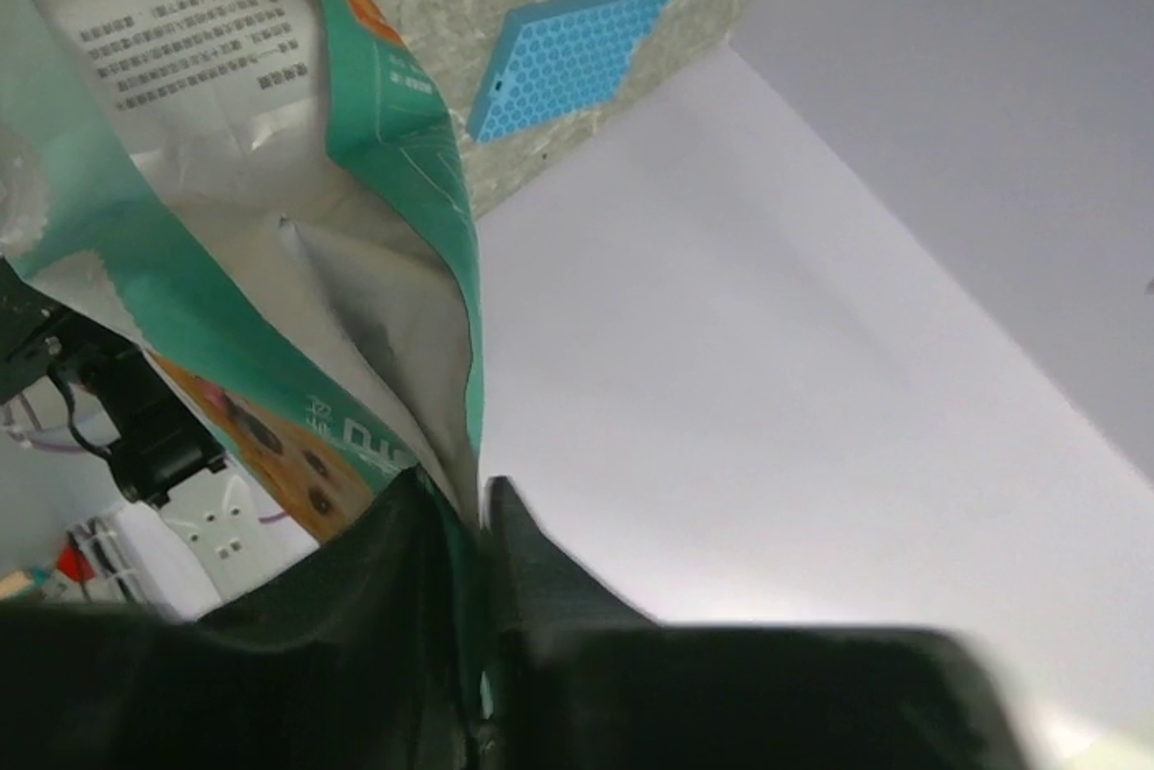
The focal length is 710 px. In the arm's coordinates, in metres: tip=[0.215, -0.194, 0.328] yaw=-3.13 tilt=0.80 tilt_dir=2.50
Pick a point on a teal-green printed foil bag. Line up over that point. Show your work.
Teal-green printed foil bag: pixel (207, 139)
Going straight down, the gripper lands at: (328, 319)
Gap right in the image ≈ 0.007 m (measured in the arm's xy plane; from this camera angle, the point appears left of the landing spot)
Gap up in the image ≈ -0.030 m (measured in the arm's xy plane; from this camera angle, the point appears above the landing spot)
Image right, in the arm's axes = (cos(yaw), sin(yaw)) = (cos(-3.13), sin(-3.13)) = (-1.000, -0.012)
Image up, in the arm's axes = (-sin(yaw), cos(yaw)) = (0.012, -1.000)
Move = gap right × image right + gap up × image up = 0.007 × (-1.000, -0.012) + (-0.030) × (0.012, -1.000) = (-0.007, 0.030) m
Target = tip + move = (0.215, -0.194) + (-0.007, 0.030) = (0.208, -0.164) m
Length of the move = √((-0.007)² + 0.030²) = 0.031 m
Lined up to begin with (within 0.02 m)? 0.031 ≥ 0.02, so no
